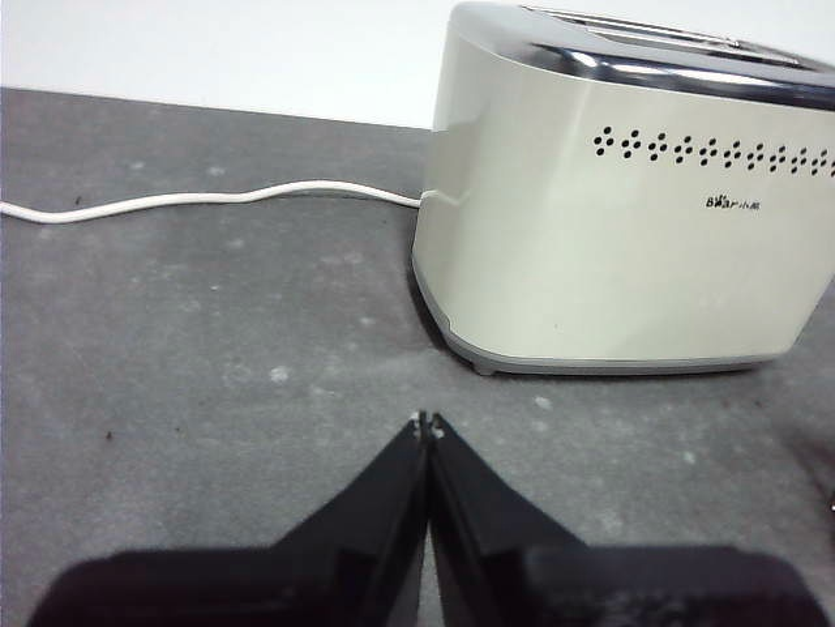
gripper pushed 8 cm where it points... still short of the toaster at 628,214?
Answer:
Yes.
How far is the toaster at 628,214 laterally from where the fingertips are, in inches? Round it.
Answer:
Right by 4 in.
